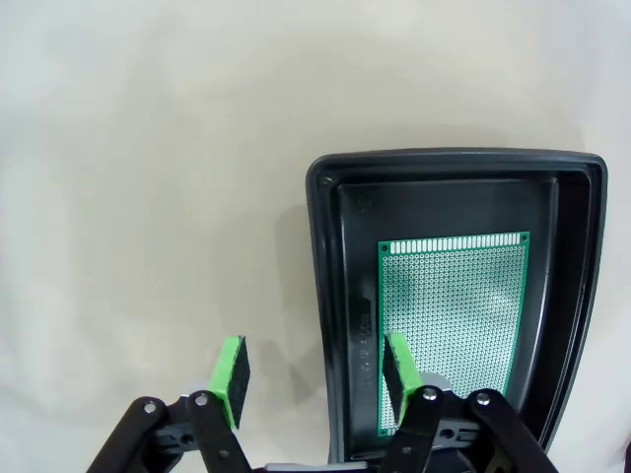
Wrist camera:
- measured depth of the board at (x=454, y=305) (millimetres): 167
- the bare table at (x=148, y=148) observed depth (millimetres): 151
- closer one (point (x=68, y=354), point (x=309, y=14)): point (x=309, y=14)
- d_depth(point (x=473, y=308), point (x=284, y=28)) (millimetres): 31
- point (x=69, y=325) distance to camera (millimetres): 176
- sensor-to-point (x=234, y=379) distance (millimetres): 120
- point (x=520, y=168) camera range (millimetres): 125
